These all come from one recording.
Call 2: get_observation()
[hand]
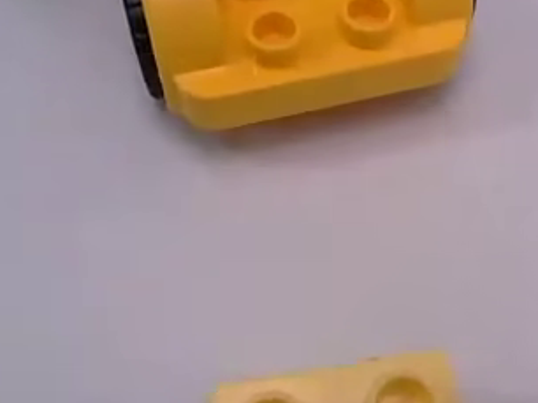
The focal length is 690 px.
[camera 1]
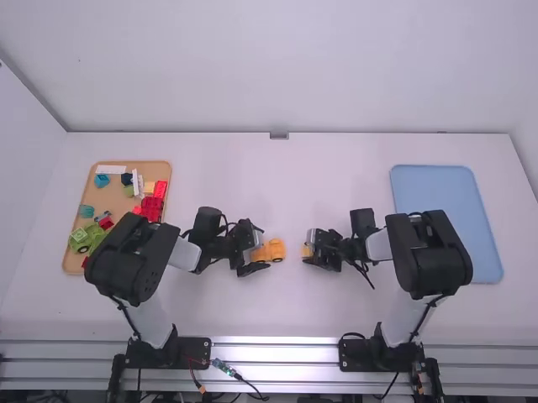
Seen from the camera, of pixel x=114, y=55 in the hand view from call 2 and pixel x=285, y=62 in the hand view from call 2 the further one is pixel x=114, y=55 in the hand view from call 2.
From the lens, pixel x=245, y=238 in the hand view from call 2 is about 121 mm away.
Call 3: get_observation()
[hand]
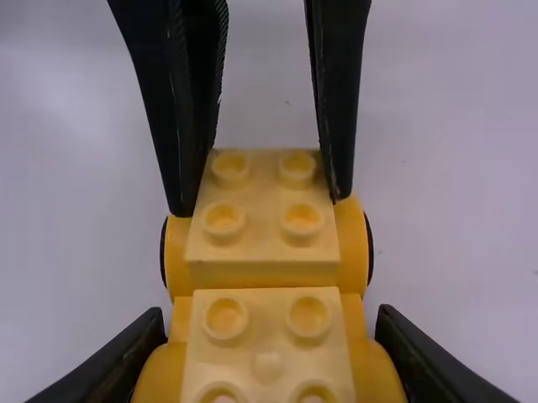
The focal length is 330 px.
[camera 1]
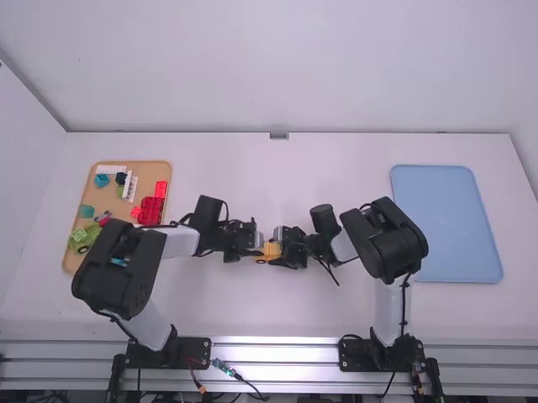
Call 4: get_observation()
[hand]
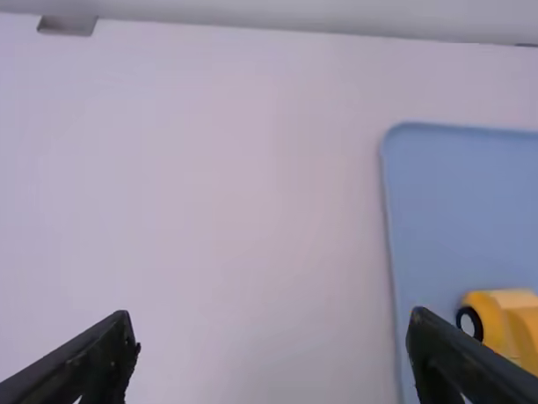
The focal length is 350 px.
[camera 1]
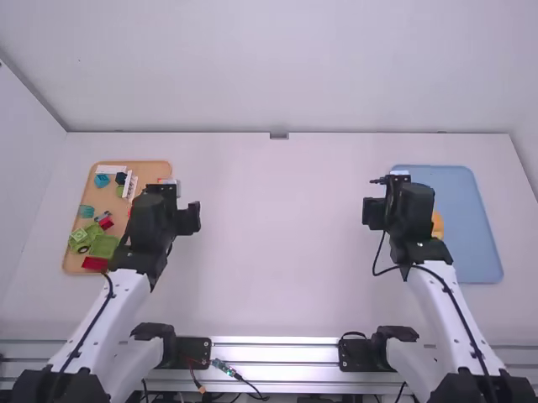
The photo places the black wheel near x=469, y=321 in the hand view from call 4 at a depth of 261 mm.
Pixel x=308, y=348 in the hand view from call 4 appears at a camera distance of 265 mm.
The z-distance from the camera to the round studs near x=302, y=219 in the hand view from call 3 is 77 mm.
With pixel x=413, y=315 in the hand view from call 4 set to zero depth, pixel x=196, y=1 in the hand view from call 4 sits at 324 mm.
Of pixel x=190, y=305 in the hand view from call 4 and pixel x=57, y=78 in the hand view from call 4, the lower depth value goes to pixel x=190, y=305 in the hand view from call 4.
